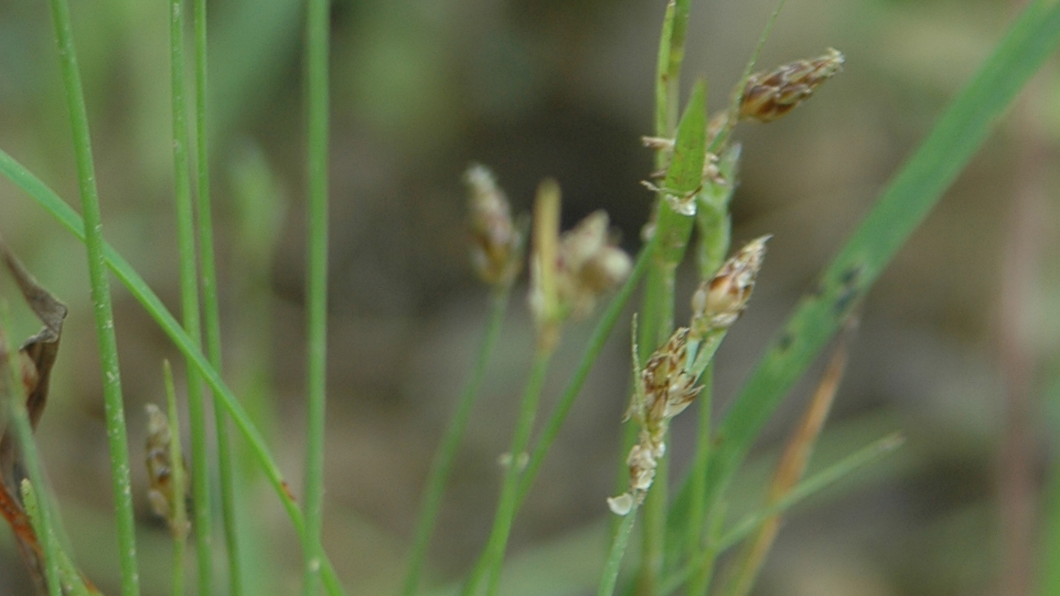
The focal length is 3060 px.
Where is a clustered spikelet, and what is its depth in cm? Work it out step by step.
Location: (684, 367)
Edges: (613, 508), (764, 233)
Span in pixels = √((764 - 613)² + (508 - 233)²) = 314 px
Physical span ≈ 1.2 cm
Depth = focal length · physical span / span in pixels = 3060 · 1.2 / 314 = 11.7 cm
